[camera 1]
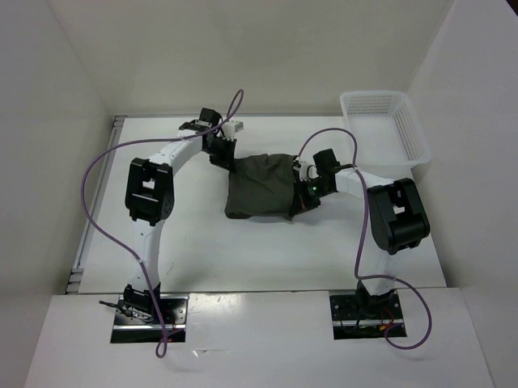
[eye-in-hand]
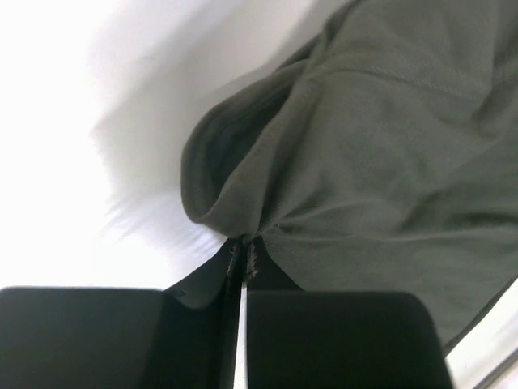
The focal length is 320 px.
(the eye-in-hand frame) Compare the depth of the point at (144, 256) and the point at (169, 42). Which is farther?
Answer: the point at (144, 256)
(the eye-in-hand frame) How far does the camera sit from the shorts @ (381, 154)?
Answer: 16.8 centimeters
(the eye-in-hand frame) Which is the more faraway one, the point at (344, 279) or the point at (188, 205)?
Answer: the point at (344, 279)
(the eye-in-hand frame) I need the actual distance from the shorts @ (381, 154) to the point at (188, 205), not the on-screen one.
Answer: 10.3 centimeters
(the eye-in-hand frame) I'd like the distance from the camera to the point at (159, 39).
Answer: 14.4 centimeters
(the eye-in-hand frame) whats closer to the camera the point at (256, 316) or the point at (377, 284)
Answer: the point at (256, 316)
